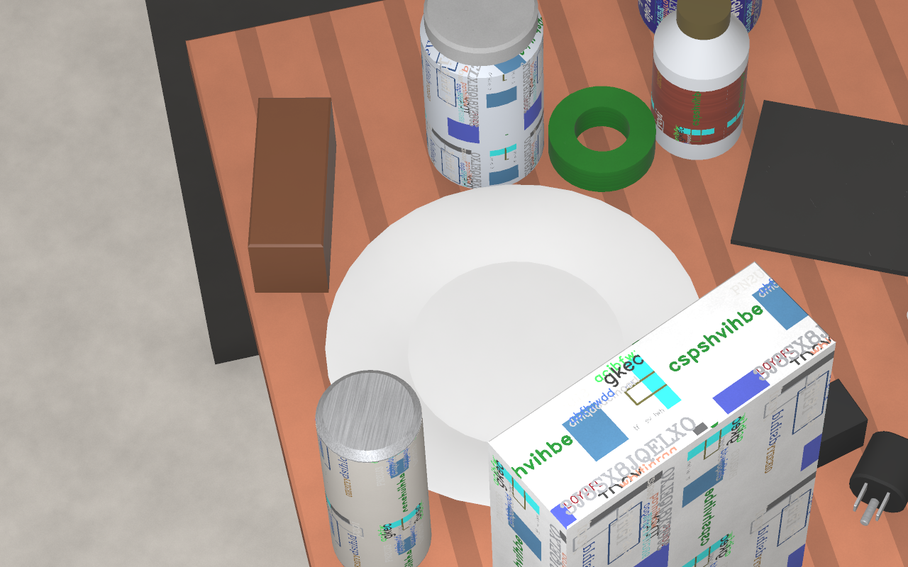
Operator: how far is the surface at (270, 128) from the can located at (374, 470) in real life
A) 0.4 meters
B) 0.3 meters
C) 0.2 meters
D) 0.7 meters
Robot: B) 0.3 meters
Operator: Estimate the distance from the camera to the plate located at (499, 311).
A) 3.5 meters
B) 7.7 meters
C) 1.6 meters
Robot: C) 1.6 meters
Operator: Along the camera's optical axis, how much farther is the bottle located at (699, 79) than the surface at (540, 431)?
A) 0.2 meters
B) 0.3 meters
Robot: B) 0.3 meters
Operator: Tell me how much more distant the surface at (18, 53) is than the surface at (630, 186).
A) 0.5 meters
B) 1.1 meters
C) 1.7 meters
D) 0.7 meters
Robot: B) 1.1 meters
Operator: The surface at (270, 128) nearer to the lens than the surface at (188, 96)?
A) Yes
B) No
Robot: A) Yes
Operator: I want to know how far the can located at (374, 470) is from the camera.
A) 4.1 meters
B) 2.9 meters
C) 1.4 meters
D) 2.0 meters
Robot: C) 1.4 meters
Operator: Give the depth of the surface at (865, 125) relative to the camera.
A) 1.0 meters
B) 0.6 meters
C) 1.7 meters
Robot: C) 1.7 meters
